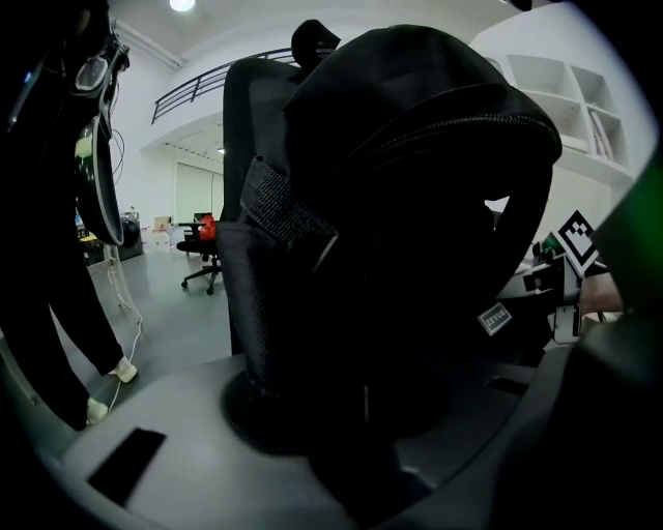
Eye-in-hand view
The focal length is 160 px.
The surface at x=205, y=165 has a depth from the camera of 3.23 meters.
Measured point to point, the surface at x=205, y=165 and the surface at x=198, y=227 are 4.36 meters apart.
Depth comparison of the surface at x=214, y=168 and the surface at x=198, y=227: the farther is the surface at x=214, y=168.
